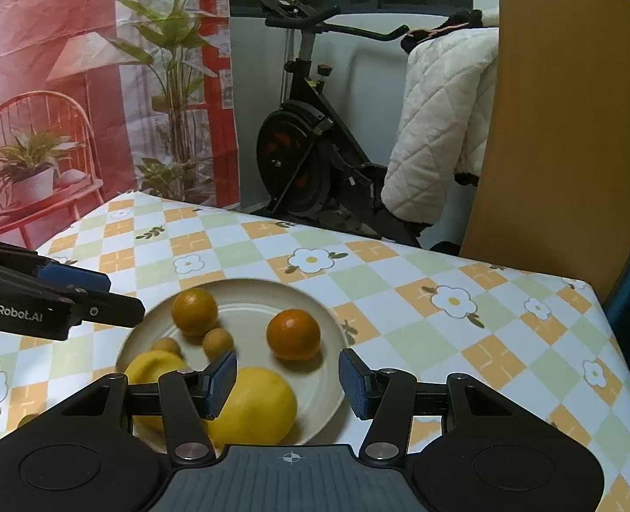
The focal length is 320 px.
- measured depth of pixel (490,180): 49.2 centimeters.
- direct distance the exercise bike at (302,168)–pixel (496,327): 108.3 centimeters.
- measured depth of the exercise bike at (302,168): 127.4 centimeters.
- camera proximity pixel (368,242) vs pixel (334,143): Pixel (368,242).
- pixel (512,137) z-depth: 43.0 centimeters.
